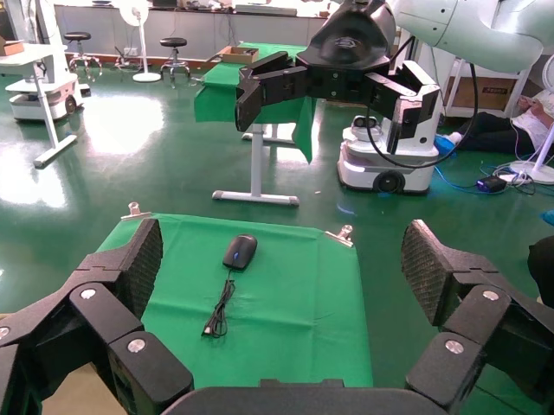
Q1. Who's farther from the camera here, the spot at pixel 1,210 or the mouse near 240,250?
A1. spot at pixel 1,210

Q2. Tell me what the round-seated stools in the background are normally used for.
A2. They are normally used for sitting on.

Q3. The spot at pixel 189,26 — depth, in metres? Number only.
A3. 4.98

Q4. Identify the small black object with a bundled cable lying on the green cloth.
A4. It is a wired computer mouse.

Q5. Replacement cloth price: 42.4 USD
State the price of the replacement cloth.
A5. 42.4 USD

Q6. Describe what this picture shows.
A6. Two black gripper fingers frame a table covered with a green cloth holding a black wired mouse, with a white robot with a black gripper, another cloth-covered table and stools on a shiny green floor behind it.

